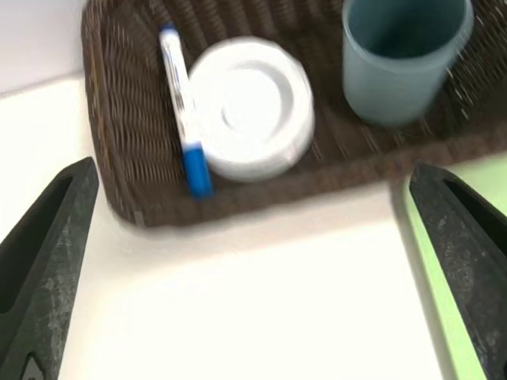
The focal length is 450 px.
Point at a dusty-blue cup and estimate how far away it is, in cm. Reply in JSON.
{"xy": [406, 3], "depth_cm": 31.5}
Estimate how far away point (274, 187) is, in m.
0.285
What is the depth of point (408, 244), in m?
0.349
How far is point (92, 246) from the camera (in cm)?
41.0
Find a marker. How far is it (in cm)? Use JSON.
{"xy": [169, 38], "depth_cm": 38.3}
